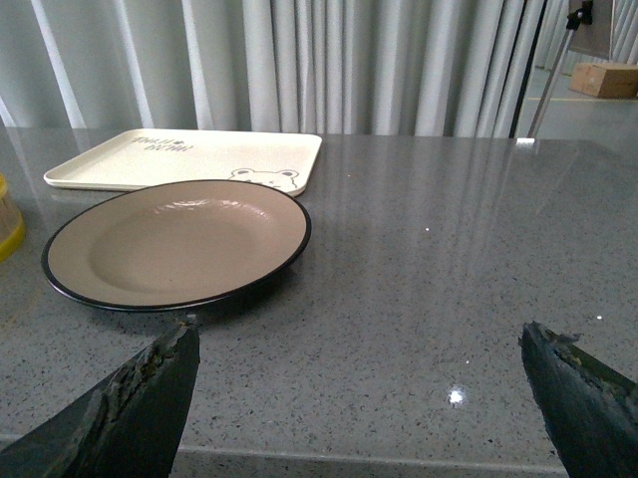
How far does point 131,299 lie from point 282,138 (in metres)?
0.536

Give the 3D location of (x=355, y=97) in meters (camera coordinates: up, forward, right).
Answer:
(0.285, 0.766, 0.070)

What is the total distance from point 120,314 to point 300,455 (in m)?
0.198

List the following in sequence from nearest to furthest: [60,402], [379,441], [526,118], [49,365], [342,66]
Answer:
[379,441] → [60,402] → [49,365] → [342,66] → [526,118]

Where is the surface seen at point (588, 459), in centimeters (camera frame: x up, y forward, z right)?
(-4.3, 7.9, 5.4)

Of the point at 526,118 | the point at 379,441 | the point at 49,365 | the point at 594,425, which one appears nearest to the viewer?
the point at 594,425

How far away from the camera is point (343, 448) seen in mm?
225

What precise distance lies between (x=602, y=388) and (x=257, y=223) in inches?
14.02

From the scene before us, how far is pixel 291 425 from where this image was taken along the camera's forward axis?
239 millimetres

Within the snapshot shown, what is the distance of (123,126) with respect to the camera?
867 mm

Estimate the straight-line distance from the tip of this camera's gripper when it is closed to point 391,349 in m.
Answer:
0.206

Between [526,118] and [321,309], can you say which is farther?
[526,118]

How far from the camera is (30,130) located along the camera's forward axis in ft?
2.738

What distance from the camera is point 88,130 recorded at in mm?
834

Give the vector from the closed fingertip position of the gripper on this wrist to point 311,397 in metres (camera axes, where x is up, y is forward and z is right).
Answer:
(-0.077, 0.155, -0.013)

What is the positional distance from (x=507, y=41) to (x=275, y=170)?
1.553 feet

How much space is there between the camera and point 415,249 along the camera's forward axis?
41.9 centimetres

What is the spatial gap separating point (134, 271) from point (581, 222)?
494mm

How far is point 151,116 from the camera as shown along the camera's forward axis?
2.613ft

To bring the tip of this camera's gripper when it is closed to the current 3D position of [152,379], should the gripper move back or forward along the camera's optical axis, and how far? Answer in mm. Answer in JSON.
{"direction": "back", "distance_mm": 24}

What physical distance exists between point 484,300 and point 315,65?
22.36 inches

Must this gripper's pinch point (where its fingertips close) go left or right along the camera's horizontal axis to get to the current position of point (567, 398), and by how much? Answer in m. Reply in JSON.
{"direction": "right", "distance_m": 0.045}

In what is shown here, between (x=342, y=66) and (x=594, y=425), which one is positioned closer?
(x=594, y=425)

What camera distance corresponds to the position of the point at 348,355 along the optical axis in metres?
0.288

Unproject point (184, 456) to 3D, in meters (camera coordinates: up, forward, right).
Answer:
(-0.120, 0.223, -0.076)

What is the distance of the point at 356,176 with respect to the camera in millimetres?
606

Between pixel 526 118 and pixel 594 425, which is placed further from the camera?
pixel 526 118
